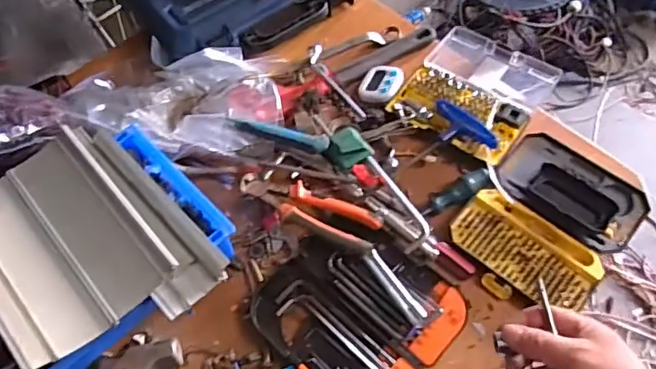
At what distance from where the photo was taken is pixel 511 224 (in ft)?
2.279

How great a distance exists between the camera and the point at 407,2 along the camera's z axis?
5.878ft

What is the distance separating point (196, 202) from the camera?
2.211 ft

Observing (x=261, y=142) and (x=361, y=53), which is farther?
(x=361, y=53)

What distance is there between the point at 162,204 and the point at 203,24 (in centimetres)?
31.8

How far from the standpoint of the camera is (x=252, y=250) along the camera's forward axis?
28.35 inches

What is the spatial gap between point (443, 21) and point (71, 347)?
1589 millimetres

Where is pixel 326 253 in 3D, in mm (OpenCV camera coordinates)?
(-2, 89, 696)

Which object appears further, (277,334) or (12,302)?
(277,334)

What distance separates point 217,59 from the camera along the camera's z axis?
0.776 m

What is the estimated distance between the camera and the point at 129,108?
2.498ft

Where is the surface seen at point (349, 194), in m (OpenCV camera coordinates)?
(0.029, 0.014, 0.739)

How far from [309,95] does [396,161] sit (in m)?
0.171

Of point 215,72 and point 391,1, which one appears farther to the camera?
point 391,1

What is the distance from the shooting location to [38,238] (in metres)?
0.627

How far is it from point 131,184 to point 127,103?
17.4 cm

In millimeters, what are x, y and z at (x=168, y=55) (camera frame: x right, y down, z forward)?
(-246, -199, 828)

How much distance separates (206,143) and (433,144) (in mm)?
321

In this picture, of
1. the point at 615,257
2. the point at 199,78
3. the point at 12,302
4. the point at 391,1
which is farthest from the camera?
the point at 391,1

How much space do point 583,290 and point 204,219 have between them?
471 millimetres

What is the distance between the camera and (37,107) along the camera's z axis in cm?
73.3

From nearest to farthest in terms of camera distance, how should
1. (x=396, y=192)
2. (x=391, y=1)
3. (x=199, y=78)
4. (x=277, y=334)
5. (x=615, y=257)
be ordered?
(x=277, y=334)
(x=396, y=192)
(x=199, y=78)
(x=615, y=257)
(x=391, y=1)

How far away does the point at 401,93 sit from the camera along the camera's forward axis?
0.815 meters
